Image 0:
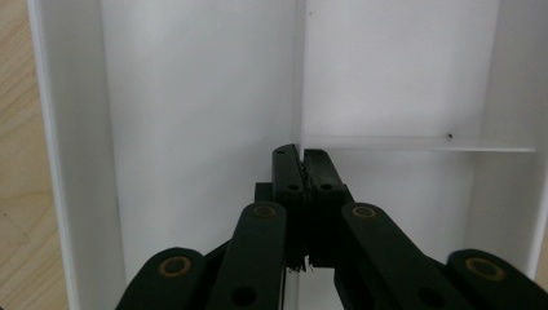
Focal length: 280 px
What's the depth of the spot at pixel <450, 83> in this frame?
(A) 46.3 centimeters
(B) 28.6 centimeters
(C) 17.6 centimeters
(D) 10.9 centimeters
D
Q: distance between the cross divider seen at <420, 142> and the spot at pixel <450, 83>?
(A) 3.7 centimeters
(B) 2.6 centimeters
B
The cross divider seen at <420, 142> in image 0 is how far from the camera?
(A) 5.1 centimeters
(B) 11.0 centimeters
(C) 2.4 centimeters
B
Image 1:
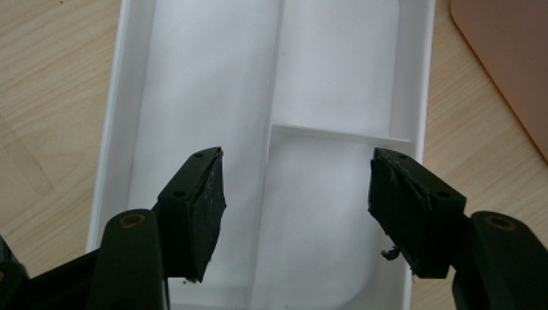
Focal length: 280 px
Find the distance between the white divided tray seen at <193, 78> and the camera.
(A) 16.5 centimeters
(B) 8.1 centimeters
A
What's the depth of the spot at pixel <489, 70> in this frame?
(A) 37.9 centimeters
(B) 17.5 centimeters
B
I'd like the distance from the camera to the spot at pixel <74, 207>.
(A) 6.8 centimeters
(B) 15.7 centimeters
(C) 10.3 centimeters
B
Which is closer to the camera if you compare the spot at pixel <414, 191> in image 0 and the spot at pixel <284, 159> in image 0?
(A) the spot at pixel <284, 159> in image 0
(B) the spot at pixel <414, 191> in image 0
A
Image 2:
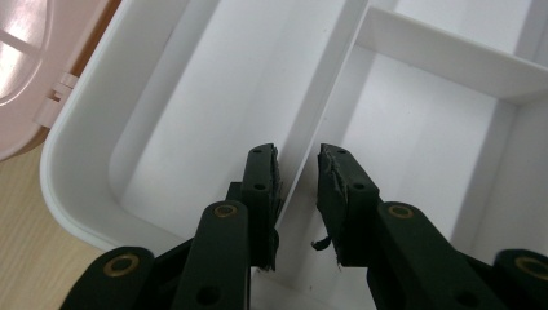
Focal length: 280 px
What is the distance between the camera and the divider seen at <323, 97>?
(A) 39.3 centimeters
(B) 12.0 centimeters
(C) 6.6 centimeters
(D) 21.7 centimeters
B
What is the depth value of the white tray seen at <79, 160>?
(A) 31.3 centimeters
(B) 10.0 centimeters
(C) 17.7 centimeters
B
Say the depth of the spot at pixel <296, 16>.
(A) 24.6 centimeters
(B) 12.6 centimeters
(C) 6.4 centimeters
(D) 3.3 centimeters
B
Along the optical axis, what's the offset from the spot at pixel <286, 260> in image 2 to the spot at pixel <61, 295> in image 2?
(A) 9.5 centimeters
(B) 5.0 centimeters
A
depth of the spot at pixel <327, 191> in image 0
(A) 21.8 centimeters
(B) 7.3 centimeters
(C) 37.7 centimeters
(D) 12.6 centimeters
B
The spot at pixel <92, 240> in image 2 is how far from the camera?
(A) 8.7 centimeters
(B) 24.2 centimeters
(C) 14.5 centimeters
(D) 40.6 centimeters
A
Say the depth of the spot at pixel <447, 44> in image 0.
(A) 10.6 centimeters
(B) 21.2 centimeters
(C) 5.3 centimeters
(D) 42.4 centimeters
A
